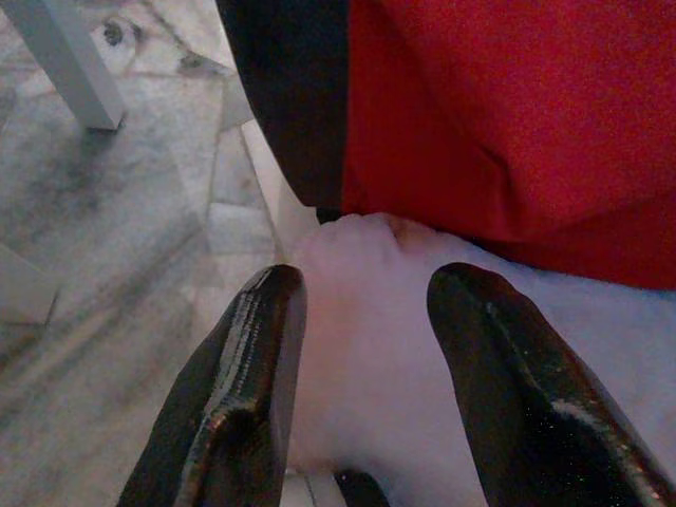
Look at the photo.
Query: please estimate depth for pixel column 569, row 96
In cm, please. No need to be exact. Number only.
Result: 12
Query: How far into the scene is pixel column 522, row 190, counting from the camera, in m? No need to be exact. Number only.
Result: 0.13
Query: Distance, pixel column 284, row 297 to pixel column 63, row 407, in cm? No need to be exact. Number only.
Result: 51
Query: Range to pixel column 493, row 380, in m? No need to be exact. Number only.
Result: 0.07
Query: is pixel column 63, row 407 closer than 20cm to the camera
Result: no
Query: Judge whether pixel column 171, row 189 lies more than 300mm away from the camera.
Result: yes
